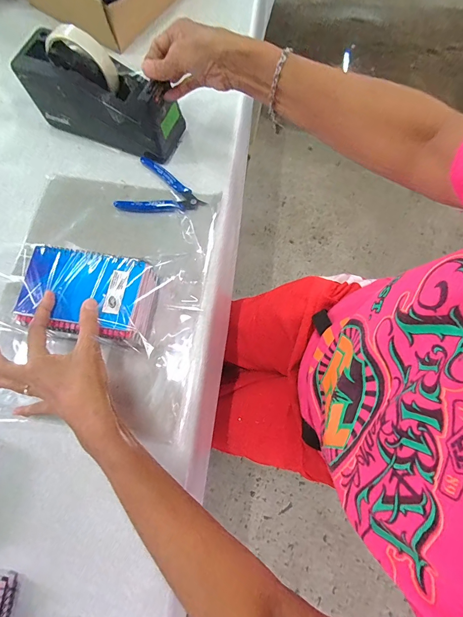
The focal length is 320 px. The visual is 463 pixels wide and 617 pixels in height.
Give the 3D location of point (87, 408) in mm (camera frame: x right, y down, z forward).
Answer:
(-127, 89, 279)

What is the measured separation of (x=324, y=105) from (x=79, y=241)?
343 mm

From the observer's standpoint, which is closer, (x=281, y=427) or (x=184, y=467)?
(x=184, y=467)

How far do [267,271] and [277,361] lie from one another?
0.766 meters

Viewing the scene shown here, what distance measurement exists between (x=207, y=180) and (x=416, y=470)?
1.363 ft

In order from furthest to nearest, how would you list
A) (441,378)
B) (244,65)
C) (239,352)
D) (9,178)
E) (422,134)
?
(239,352) → (9,178) → (244,65) → (422,134) → (441,378)

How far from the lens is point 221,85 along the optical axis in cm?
36.5

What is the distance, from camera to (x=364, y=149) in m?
0.338

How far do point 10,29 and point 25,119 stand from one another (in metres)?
0.202

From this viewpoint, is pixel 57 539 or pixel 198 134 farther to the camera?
pixel 198 134

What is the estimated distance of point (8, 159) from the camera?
467mm

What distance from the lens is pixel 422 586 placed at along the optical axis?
18.0cm

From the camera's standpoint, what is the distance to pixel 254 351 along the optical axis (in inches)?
22.45

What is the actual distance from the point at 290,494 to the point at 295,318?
0.784 metres

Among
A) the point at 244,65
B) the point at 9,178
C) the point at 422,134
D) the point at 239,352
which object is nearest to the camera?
the point at 422,134

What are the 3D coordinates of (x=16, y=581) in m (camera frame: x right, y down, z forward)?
(-0.216, 0.275, 0.314)

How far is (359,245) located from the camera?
1.272 meters

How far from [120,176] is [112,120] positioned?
6.8 cm

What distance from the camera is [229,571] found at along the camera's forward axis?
24.3 cm

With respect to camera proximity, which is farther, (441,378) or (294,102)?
(294,102)

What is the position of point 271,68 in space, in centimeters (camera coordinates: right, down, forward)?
(4.2, -24.4, 33.2)

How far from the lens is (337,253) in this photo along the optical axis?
4.185 feet

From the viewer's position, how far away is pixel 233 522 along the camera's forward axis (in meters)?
0.986
